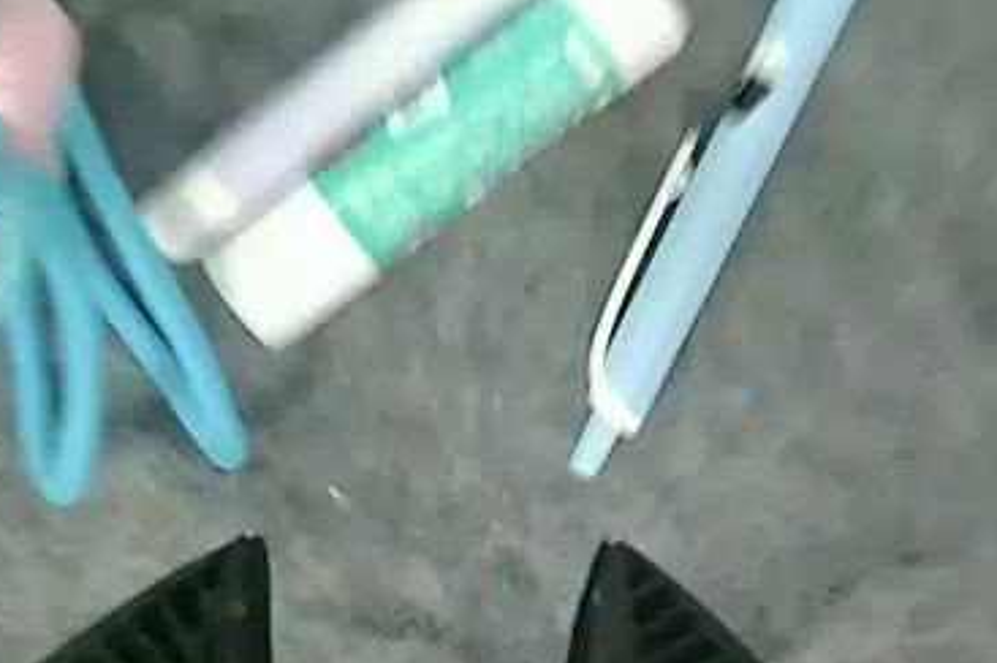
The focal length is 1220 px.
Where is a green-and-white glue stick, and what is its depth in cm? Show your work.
Pixel: (612, 23)
Edges: (415, 99), (485, 192)
Size in pixels = sqrt((485 - 415)^2 + (192 - 99)^2) = 116 px
Actual size ≈ 1.8 cm
Depth = focal length * actual size / size in pixels = 1220 * 1.8 / 116 = 18.9 cm
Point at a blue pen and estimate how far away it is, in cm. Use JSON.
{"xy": [704, 199], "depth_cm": 20.2}
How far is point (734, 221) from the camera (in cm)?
20.3
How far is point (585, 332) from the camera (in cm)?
20.7
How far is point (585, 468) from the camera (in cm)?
21.1
